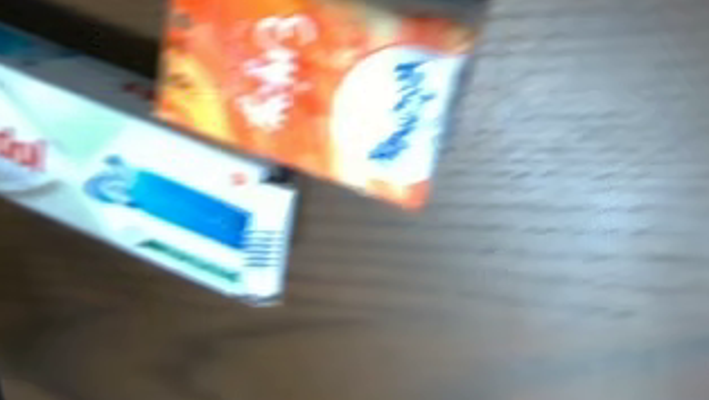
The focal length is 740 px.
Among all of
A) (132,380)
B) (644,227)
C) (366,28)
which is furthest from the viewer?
(132,380)

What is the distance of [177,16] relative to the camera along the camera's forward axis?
0.548ft

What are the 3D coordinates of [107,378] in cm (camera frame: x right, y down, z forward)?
(-10.3, 7.4, 31.3)

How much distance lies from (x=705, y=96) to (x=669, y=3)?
25 mm

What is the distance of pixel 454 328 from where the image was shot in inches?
9.37

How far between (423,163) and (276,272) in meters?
0.07

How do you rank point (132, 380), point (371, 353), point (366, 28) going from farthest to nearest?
point (132, 380)
point (371, 353)
point (366, 28)

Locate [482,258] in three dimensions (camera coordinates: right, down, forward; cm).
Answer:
(3.8, 1.7, 22.0)

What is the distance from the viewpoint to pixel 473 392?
0.25 meters

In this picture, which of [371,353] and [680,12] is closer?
[680,12]

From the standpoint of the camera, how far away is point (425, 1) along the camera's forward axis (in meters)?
0.16

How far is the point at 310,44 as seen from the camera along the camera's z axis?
16.2 cm

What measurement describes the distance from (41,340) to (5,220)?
62 mm

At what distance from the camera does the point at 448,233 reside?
8.58 inches

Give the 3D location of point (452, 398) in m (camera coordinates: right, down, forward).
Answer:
(0.034, 0.067, 0.256)

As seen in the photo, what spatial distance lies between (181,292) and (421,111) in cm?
13.9

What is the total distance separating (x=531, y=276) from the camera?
21.8 cm

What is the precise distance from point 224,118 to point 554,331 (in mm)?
119

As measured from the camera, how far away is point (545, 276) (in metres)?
0.22

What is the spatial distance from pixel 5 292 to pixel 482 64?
0.22 m

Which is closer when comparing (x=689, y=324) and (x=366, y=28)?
(x=366, y=28)

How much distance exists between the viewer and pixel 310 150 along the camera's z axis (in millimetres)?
179

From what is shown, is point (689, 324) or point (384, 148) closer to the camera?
point (384, 148)
